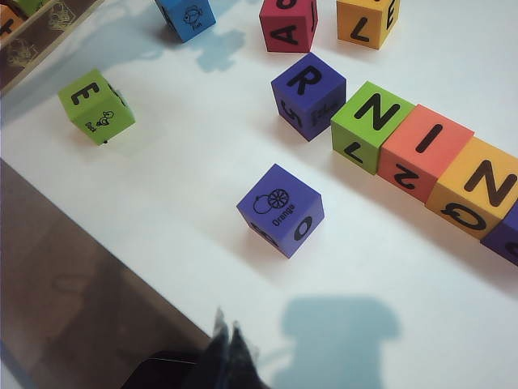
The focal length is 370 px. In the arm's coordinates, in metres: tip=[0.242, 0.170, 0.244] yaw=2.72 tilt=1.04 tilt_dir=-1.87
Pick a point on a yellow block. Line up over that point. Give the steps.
Yellow block: pixel (368, 20)
Going straight down, the gripper lands at: (309, 372)
Error right in the picture ≈ 0.077 m
Error up in the picture ≈ 0.329 m
Picture right, in the arm's axes = (cos(yaw), sin(yaw)) = (cos(2.72), sin(2.72)) = (-0.912, 0.409)
Picture up, in the arm's axes = (-sin(yaw), cos(yaw)) = (-0.409, -0.912)
Move = error right * picture right + error up * picture up = 0.077 * (-0.912, 0.409) + 0.329 * (-0.409, -0.912) = (-0.205, -0.269) m
Target = tip + move = (0.242, 0.170) + (-0.205, -0.269) = (0.037, -0.099) m
Length of the move = sqrt((-0.205)^2 + (-0.269)^2) = 0.338 m
Already lined up (within 0.02 m)? 0.338 >= 0.02, so no
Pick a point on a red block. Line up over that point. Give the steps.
Red block: pixel (287, 24)
Going straight down, the gripper lands at: (309, 372)
Error right in the picture ≈ -0.008 m
Error up in the picture ≈ 0.337 m
Picture right, in the arm's axes = (cos(yaw), sin(yaw)) = (cos(2.72), sin(2.72)) = (-0.912, 0.409)
Picture up, in the arm's axes = (-sin(yaw), cos(yaw)) = (-0.409, -0.912)
Move = error right * picture right + error up * picture up = -0.008 * (-0.912, 0.409) + 0.337 * (-0.409, -0.912) = (-0.131, -0.311) m
Target = tip + move = (0.242, 0.170) + (-0.131, -0.311) = (0.111, -0.141) m
Length of the move = sqrt((-0.131)^2 + (-0.311)^2) = 0.337 m
Already lined up (within 0.02 m)? 0.337 >= 0.02, so no
